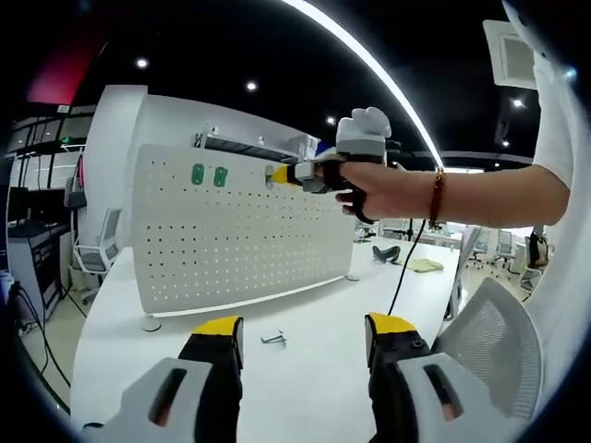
Say which is nearer to the lens: the point at [263, 303] or the point at [220, 113].
Answer:
the point at [263, 303]
Say the depth of the point at [396, 109]. Roughly is fine.
Answer:
284 cm
Is the point at [202, 120] more remote from the camera than the point at [176, 205]? Write 1 for yes and 0 for no.
Answer:
1
How much distance separates the camera from the point at [422, 301]? Roughly is fine.
Answer:
51 cm
How much distance separates the camera from the point at [325, 327]? Roughly is fine.
Answer:
40 cm
Measure the straight-line distance from the point at [396, 109] to the point at [202, 120]. Roughly is fine.
Answer:
333 cm
